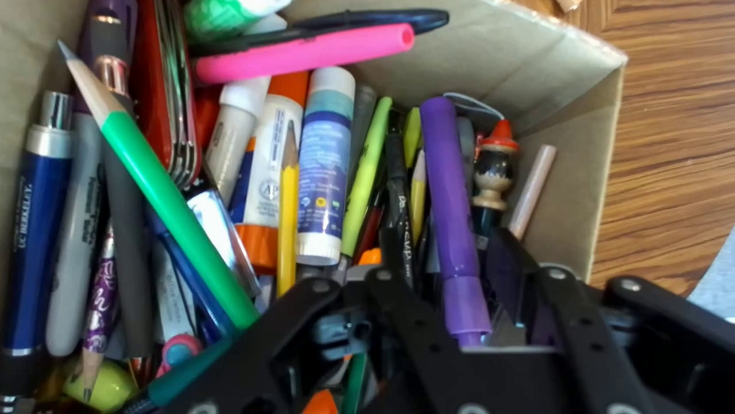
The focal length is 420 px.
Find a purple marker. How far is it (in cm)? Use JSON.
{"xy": [452, 195], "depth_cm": 19.2}
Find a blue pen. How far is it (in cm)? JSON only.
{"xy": [43, 230], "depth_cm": 13.8}
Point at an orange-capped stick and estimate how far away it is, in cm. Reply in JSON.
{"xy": [271, 156], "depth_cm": 18.3}
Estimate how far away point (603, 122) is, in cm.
17.1
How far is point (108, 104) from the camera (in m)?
0.128
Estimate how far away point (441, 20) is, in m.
0.131
